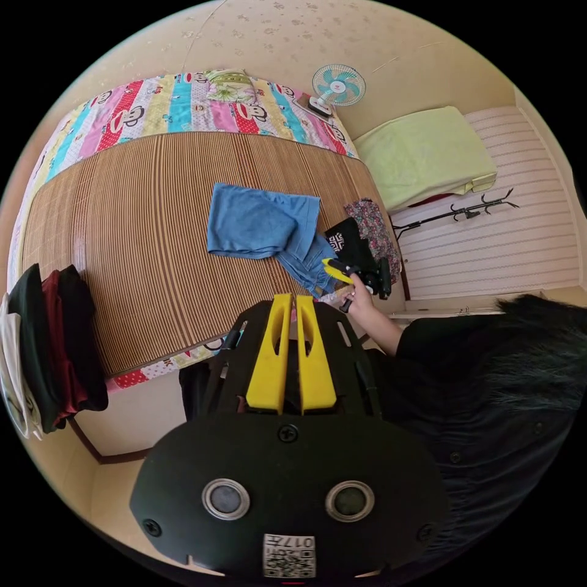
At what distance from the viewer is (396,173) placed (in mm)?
1422

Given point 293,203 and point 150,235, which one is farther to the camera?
point 293,203

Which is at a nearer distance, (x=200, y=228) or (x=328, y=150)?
(x=200, y=228)

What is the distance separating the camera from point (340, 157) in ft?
2.786

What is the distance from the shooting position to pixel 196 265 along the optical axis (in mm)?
464

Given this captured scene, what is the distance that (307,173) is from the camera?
2.288 feet

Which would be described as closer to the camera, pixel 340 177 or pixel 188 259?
pixel 188 259

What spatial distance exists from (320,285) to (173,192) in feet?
2.107

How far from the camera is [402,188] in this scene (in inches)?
57.15

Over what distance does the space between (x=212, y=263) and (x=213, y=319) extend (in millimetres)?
174

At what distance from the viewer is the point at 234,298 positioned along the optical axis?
53.0cm

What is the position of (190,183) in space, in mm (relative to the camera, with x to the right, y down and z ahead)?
(-363, -392, 435)

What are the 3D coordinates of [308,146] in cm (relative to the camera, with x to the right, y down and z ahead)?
(5.9, -83.3, 71.8)

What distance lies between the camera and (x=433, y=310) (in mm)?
1893

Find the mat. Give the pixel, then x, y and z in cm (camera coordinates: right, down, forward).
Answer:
(153, 244), at (-42.9, -16.1, 38.8)

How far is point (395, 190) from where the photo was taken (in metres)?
1.520

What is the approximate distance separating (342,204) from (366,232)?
0.645 feet

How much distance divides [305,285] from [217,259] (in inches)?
13.13
